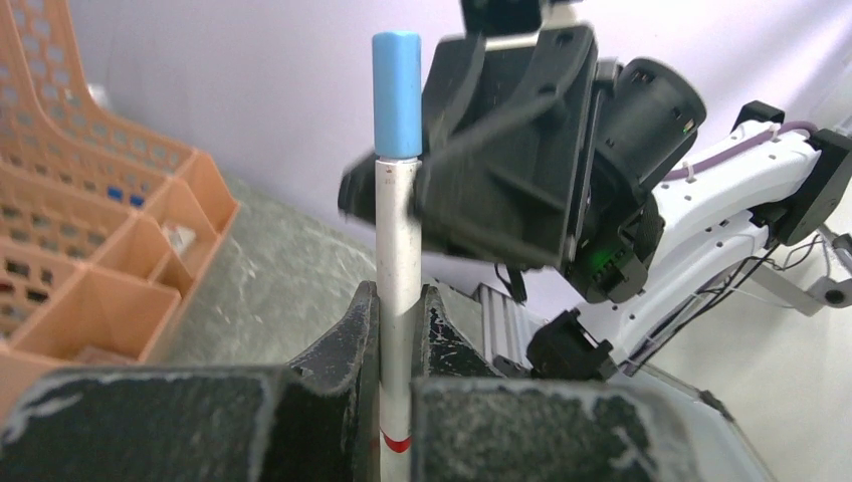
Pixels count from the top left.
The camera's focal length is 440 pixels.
the blue cap estimated length - 2.9 cm.
the pen depth estimate - 11.7 cm.
width across the blue cap - 1.2 cm.
camera range to the blue cap - 10.4 cm.
